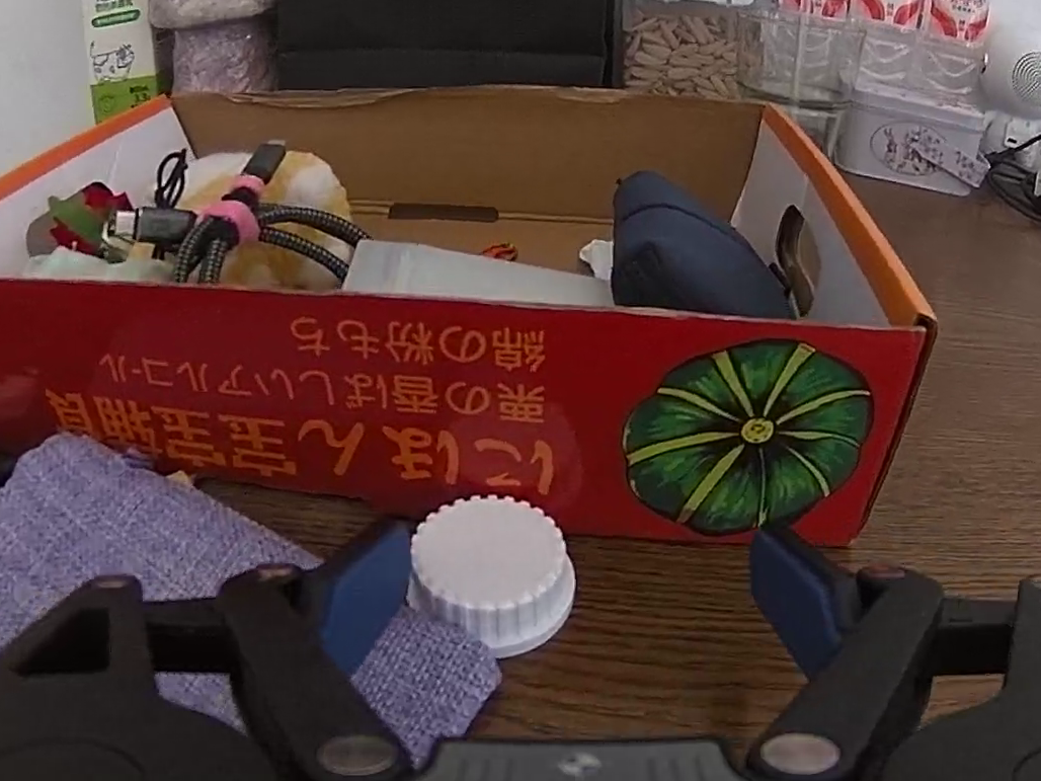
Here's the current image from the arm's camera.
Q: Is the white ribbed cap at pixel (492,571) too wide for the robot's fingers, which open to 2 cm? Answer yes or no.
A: Yes.
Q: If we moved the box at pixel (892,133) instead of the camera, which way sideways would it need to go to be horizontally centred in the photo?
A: Left.
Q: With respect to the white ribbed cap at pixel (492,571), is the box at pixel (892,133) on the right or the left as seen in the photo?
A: Right.
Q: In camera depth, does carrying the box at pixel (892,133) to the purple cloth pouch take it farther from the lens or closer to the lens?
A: Closer.
